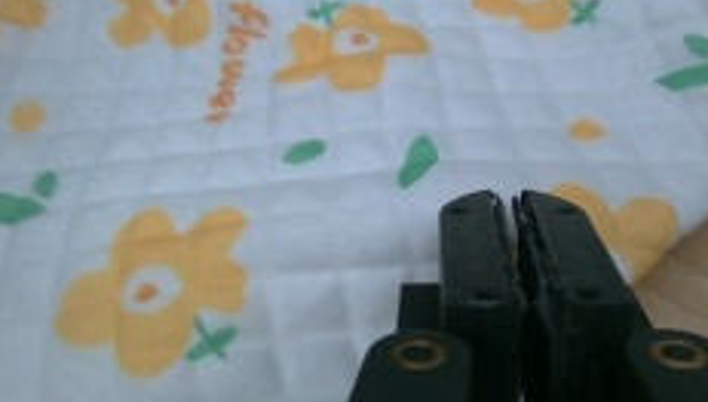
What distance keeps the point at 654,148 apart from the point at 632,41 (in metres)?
0.03

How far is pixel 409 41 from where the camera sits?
0.14 m

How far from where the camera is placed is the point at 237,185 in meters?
0.12

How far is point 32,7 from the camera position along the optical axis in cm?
16.2

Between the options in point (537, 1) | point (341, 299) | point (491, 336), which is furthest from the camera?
point (537, 1)

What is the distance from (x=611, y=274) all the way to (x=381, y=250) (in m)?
0.03

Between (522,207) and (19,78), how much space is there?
11.4 cm

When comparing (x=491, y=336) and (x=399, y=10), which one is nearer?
(x=491, y=336)

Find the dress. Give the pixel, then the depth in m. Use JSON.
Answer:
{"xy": [258, 115], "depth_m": 0.134}

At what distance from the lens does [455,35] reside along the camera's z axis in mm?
139

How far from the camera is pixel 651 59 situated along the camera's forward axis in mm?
127

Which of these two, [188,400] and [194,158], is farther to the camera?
[194,158]

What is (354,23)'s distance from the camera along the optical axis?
0.465 feet

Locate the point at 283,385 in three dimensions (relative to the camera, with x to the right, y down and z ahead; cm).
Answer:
(-0.9, 2.4, 8.9)

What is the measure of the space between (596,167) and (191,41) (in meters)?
0.09

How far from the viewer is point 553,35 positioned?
0.447 feet

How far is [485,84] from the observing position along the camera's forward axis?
13.0cm

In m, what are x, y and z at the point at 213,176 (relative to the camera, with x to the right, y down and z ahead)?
(-0.025, -0.004, 0.127)
